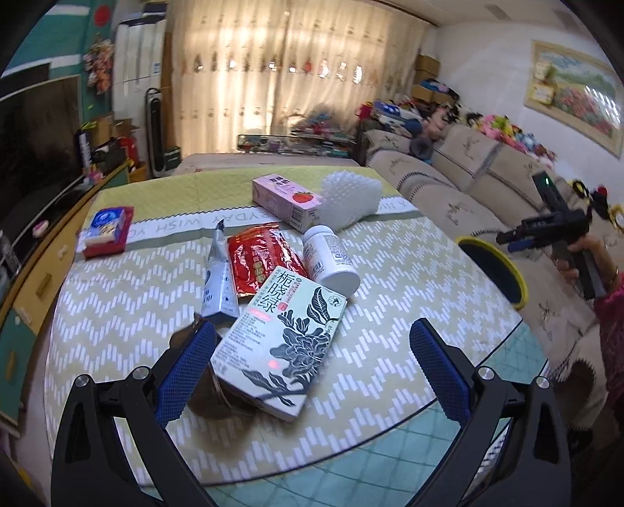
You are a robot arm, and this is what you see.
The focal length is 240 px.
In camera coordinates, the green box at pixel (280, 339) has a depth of seventeen centimetres.
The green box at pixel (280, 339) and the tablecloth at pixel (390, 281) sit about seventeen centimetres from each other.
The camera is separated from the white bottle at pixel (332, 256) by twenty-three centimetres.
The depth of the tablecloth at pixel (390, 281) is twenty-eight centimetres.
